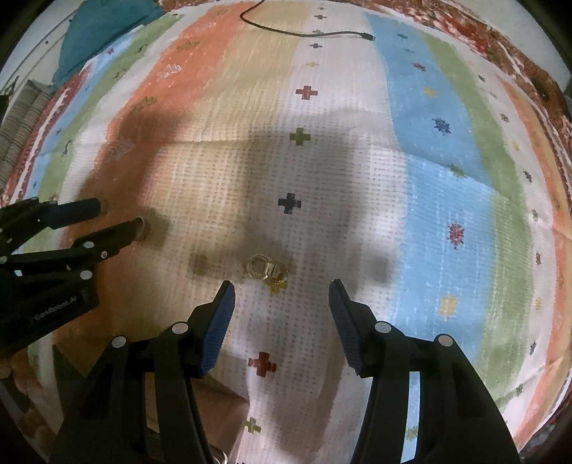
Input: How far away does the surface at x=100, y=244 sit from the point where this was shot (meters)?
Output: approx. 0.095 m
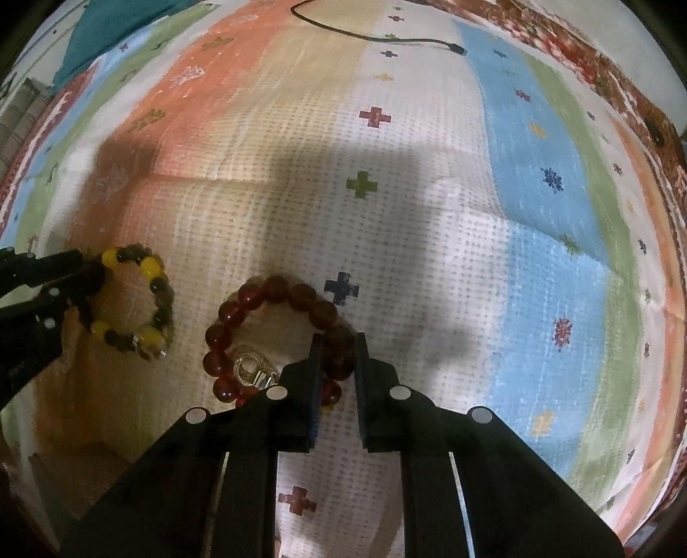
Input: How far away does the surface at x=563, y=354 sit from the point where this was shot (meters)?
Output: approx. 0.116 m
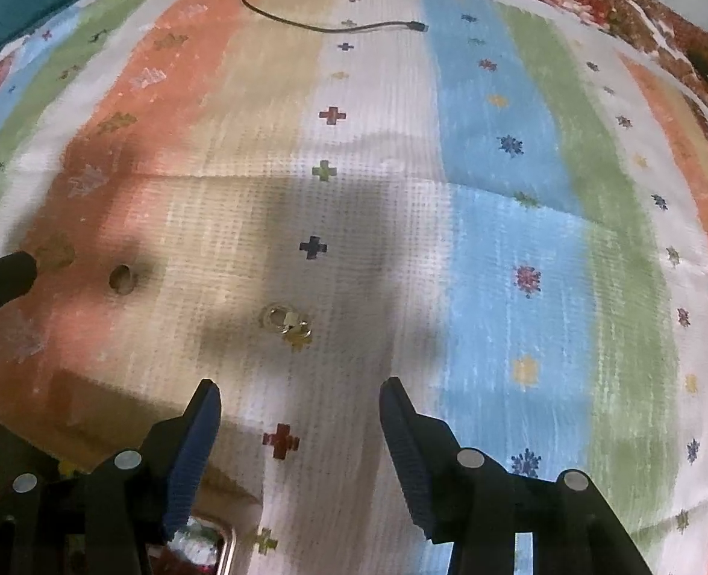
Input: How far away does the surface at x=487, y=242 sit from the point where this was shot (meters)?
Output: approx. 0.227 m
